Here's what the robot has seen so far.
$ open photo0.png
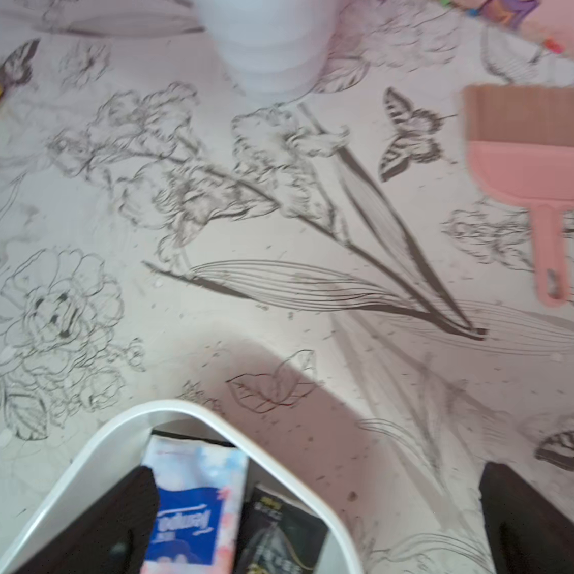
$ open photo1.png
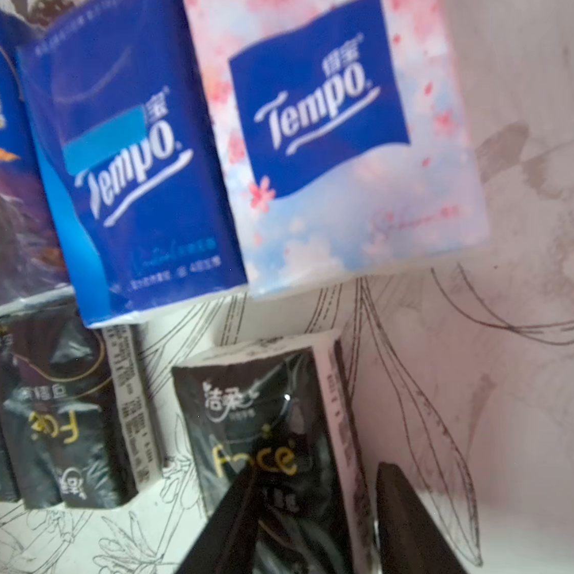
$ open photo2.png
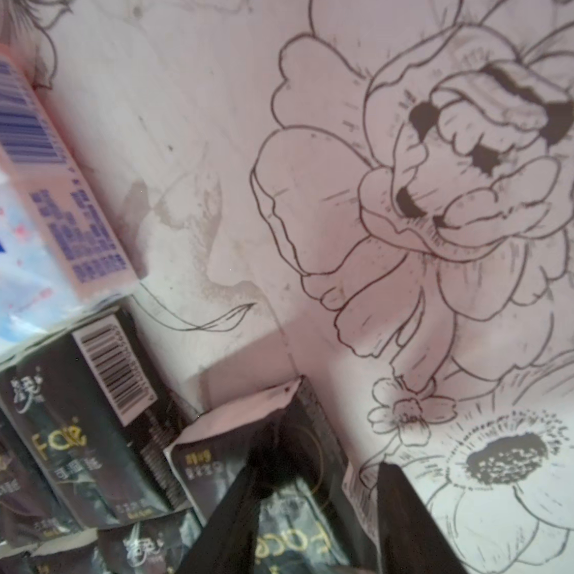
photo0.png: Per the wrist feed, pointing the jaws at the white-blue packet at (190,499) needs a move down.
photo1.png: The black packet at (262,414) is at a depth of 86 millimetres.
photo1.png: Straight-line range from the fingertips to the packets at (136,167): 90 millimetres.
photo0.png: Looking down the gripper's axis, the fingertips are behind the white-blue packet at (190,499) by 50 millimetres.
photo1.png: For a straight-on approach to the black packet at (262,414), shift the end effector 15 millimetres to the left and 24 millimetres up.
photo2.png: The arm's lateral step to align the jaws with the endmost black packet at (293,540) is 8 millimetres to the left.
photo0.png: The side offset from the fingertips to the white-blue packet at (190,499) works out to 67 millimetres to the left.
